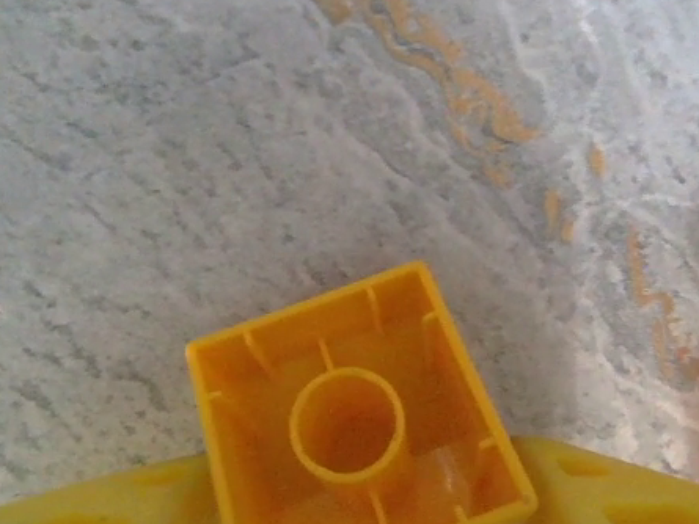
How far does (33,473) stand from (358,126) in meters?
0.07

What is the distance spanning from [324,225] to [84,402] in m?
0.04

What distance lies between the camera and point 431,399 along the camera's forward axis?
0.08 meters

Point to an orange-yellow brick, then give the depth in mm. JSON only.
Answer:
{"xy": [349, 436], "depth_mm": 85}

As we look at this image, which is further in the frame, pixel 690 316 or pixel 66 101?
pixel 690 316

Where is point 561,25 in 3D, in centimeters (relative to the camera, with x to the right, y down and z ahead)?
(2.8, -3.2, 8.1)

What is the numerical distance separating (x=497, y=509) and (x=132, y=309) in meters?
0.05

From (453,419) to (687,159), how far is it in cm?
5.1

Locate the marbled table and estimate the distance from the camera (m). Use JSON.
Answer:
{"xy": [159, 99], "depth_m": 0.077}

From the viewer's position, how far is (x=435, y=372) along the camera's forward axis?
0.08 meters

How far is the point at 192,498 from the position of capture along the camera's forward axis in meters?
0.07

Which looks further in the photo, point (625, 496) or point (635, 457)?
point (635, 457)

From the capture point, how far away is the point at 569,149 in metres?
0.09

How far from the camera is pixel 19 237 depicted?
0.259 ft

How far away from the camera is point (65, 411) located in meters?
0.09

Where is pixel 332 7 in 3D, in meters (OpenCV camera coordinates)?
(-0.002, -0.032, 0.077)

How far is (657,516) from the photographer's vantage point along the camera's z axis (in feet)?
0.23

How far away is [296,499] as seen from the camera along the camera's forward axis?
8.1 cm
